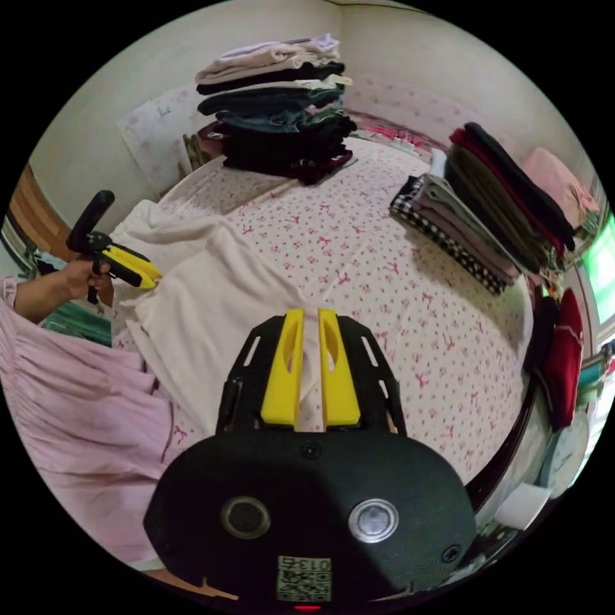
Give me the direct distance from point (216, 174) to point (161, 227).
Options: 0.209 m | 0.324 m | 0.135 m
0.324 m
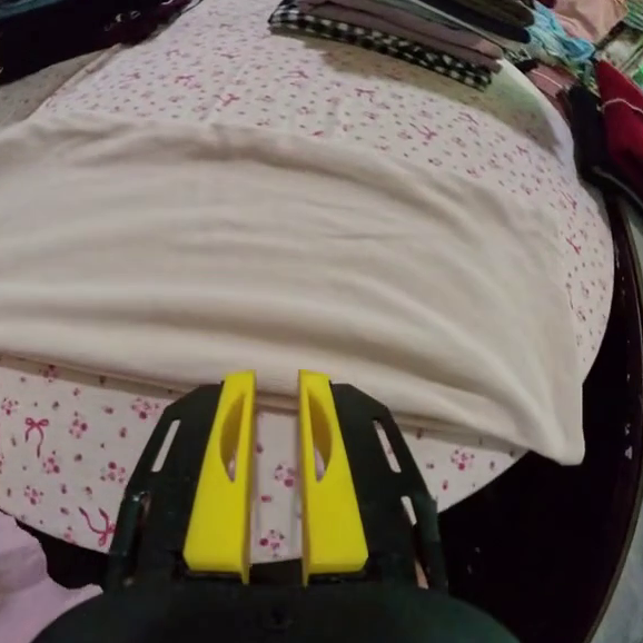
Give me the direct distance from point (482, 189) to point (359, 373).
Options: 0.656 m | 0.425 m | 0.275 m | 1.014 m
0.275 m
